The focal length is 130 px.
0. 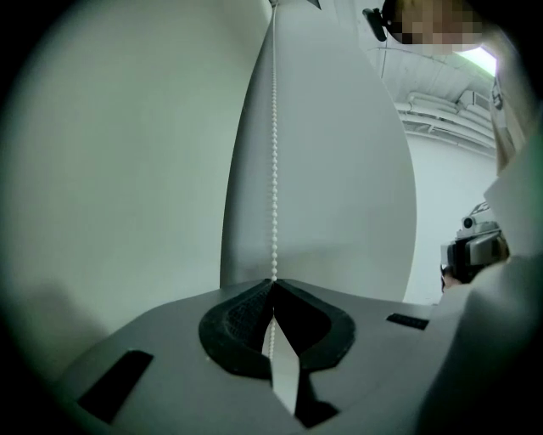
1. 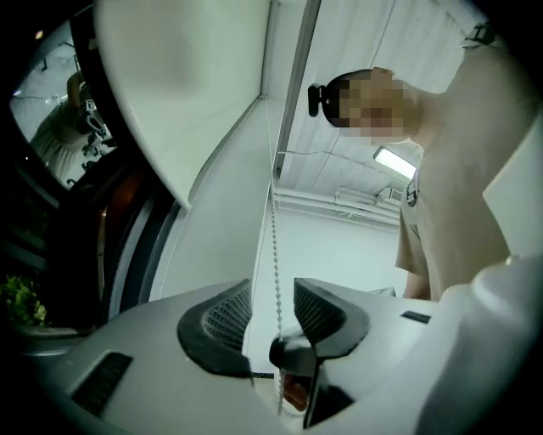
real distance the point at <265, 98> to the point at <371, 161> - 165.0 cm
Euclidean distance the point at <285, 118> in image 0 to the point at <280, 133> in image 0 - 2.2 cm
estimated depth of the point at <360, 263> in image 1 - 190.8 cm
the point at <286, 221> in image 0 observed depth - 12.1 cm
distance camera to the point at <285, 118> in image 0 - 12.4 cm
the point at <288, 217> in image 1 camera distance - 212.5 cm
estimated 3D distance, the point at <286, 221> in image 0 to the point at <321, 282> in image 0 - 6.9 cm
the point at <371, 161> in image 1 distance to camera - 151.1 cm
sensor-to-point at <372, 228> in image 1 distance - 229.3 cm
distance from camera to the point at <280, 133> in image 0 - 12.5 cm
